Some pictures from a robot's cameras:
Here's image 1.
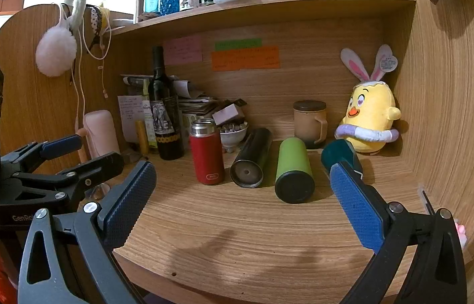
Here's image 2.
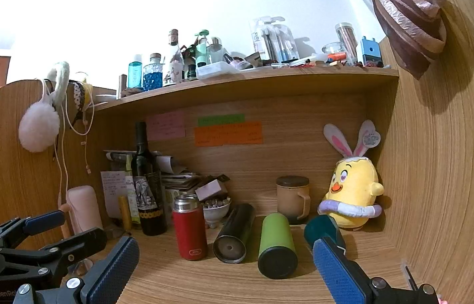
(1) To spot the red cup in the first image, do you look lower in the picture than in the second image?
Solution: no
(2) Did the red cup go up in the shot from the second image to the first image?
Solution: yes
